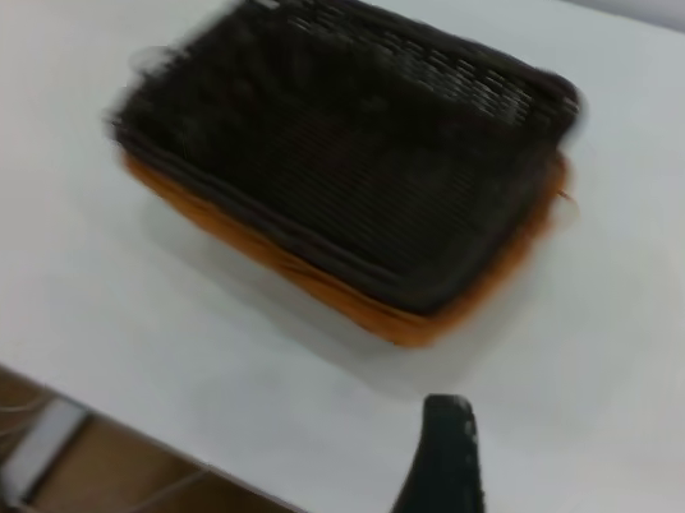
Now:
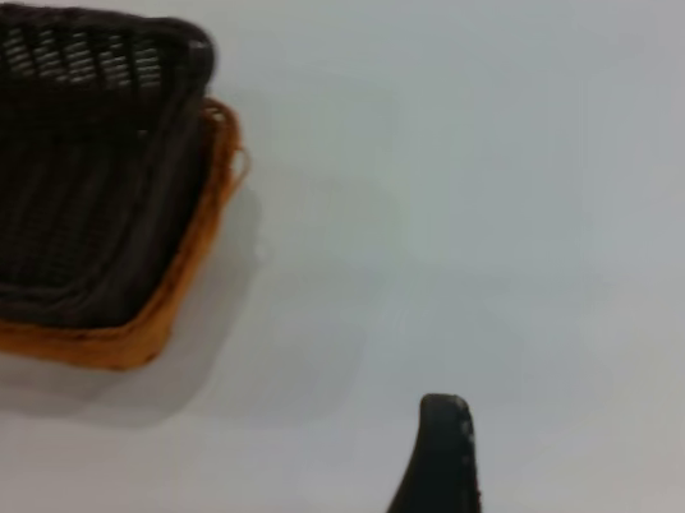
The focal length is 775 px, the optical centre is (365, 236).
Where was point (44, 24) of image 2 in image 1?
[441, 48]
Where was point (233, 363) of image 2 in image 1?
[491, 378]
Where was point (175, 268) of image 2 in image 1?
[480, 284]
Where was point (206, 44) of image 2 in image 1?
[575, 103]
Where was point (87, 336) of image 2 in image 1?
[395, 314]
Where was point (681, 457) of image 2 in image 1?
out of view
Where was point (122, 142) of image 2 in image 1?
[456, 153]
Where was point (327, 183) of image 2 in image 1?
[625, 246]
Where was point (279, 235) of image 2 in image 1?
[564, 279]
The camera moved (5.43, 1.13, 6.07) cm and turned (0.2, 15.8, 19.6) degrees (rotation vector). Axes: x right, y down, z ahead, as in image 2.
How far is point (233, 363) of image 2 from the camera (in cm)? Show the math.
Match in image 1: (491, 378)
Lens distortion: small
Corrected for the turn = (491, 378) rotated by (-0.2, -15.8, -19.6) degrees = (320, 365)
Disparity in x = 320 - 233 = 87 px
Pixels from centre = 320 - 365 = -45 px
Depth = (focal length * move right - pixels from centre * move ahead) / disparity = (775 * 5.43 - (-45) * 6.07) / 87 = (4208.25 - (-273.15)) / 87 = 4481.4 / 87 = 51.5 cm
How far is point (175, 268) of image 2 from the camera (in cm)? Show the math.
Match in image 1: (480, 284)
Lens distortion: small
Corrected for the turn = (480, 284) rotated by (-0.2, -15.8, -19.6) degrees = (279, 282)
Disparity in x = 279 - 175 = 104 px
Pixels from centre = 279 - 365 = -86 px
Depth = (focal length * move right - pixels from centre * move ahead) / disparity = (775 * 5.43 - (-86) * 6.07) / 104 = (4208.25 - (-522.02)) / 104 = 4730.27 / 104 = 45.5 cm
